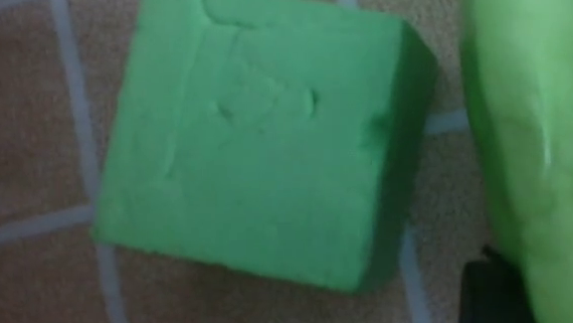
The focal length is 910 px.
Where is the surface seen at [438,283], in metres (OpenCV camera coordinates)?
(0.023, 0.018, 0.138)

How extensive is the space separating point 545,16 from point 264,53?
4.1 cm

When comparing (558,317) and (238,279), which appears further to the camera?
(238,279)

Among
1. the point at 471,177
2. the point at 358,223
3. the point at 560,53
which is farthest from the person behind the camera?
the point at 471,177

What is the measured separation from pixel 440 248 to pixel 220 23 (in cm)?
5.0

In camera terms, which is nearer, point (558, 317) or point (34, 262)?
point (558, 317)

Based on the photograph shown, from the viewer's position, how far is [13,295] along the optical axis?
15.5 cm

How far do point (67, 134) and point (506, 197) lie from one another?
3.53 inches

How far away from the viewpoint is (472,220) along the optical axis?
137 millimetres

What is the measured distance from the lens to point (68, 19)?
0.516ft

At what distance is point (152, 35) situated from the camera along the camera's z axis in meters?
0.117

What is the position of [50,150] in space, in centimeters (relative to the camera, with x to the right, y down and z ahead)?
(-3.9, -0.2, 15.6)

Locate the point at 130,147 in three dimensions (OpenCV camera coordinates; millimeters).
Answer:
(-20, -2, 116)

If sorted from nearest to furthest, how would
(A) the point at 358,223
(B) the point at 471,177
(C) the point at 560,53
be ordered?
(C) the point at 560,53 → (A) the point at 358,223 → (B) the point at 471,177

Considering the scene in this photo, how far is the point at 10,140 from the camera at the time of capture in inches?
6.22

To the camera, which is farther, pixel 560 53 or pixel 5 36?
pixel 5 36

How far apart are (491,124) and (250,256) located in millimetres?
37

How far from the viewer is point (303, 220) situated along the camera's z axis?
0.360 feet

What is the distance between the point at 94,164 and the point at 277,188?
5.3 centimetres

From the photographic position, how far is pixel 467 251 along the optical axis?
0.450ft

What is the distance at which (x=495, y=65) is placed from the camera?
0.085m

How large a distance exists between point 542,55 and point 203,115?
0.047 metres

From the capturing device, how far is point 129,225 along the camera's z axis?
115 mm
